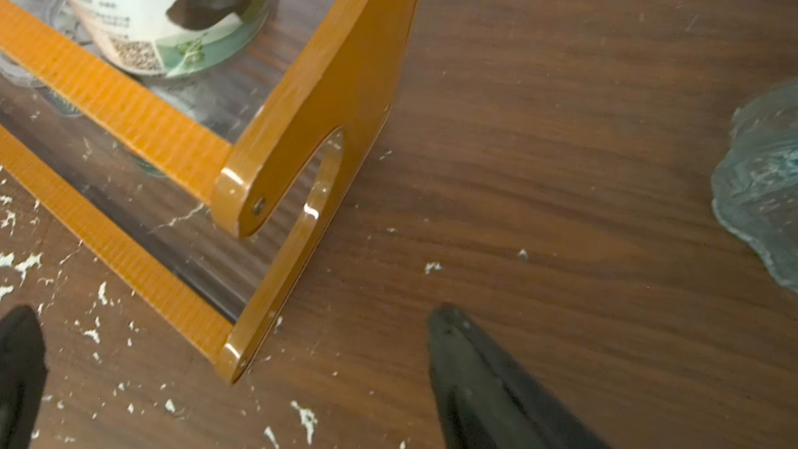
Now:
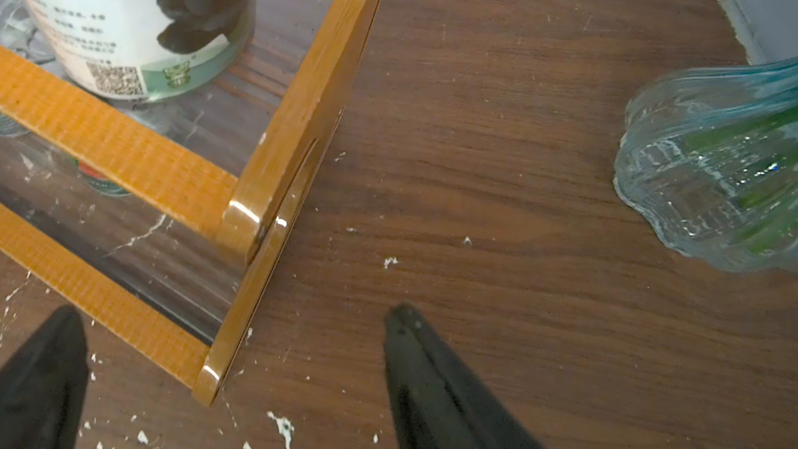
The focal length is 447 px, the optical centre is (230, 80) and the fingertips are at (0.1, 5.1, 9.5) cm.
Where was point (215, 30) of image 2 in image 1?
[225, 8]
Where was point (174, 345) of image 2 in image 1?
[202, 321]
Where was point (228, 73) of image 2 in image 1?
[249, 55]
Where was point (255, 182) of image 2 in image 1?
[247, 152]
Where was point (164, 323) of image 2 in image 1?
[195, 300]
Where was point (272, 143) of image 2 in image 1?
[268, 115]
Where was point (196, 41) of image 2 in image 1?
[205, 18]
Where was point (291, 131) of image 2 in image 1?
[288, 105]
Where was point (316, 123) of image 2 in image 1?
[325, 104]
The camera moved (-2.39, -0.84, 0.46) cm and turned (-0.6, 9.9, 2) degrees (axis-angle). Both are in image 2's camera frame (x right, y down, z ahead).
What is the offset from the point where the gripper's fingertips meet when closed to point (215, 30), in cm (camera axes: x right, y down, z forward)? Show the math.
Match in image 1: (225, 8)
Lens distortion: small
Without the rotation = (225, 8) rotated by (0.6, -9.9, -2) degrees = (144, 3)
Shift in x = 144 − 215 = -71 px
Pixels from centre = 144 − 230 = -86 px
Depth = (focal length × move right − pixels from centre × move ahead) / shift = (447 × (-2.39) − (-86) × 0.46) / (-71) = (-1068.33 − (-39.56)) / (-71) = -1028.77 / (-71) = 14.5 cm
Right of the camera = (x − centre x) × depth / focal length = (215 − 230) × 14.5 / 447 = -0.5 cm
Down from the camera = (y − centre y) × depth / focal length = (30 − 80) × 14.5 / 447 = -1.6 cm
From the fingertips = (right, down, depth) − fingertips = (-0.5, -1.6, 14.5) − (0.1, 5.1, 9.5) = (-0.6, -6.7, 5.0) cm
If I closed now, would that point be between the fingertips? no
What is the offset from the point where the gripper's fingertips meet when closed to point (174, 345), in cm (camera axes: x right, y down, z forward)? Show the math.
Match in image 1: (202, 321)
Lens distortion: small
Without the rotation = (202, 321) rotated by (0.6, -9.9, -2) degrees = (132, 323)
Shift in x = 132 − 174 = -42 px
Pixels from centre = 132 − 230 = -98 px
Depth = (focal length × move right − pixels from centre × move ahead) / shift = (447 × (-2.39) − (-98) × 0.46) / (-42) = (-1068.33 − (-45.08)) / (-42) = -1023.25 / (-42) = 24.4 cm
Right of the camera ≈ -3.0 cm
Down from the camera ≈ 13.5 cm
From the fingertips = (right, down, depth) − fingertips = (-3.0, 13.5, 24.4) − (0.1, 5.1, 9.5) = (-3.1, 8.4, 14.9) cm
If I closed now, would that point be between the fingertips? no
